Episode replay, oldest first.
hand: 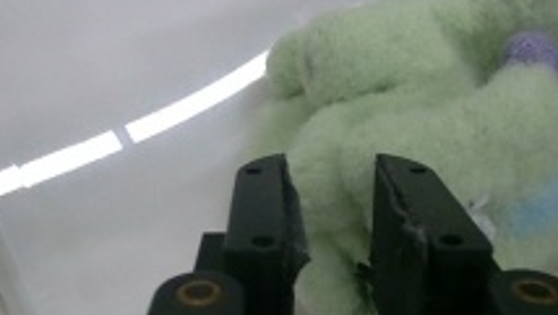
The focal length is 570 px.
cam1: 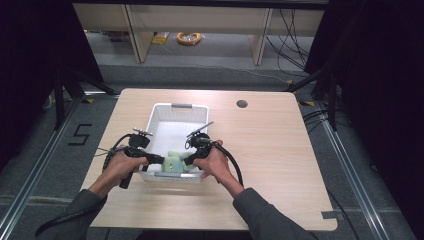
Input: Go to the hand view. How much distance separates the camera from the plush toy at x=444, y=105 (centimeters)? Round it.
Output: 13 centimeters
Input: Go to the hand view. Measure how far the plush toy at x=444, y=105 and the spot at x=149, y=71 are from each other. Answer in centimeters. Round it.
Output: 9 centimeters
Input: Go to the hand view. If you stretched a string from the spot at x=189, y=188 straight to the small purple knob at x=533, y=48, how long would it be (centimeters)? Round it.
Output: 10 centimeters
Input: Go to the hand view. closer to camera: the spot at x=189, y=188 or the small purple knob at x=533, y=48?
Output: The small purple knob at x=533, y=48
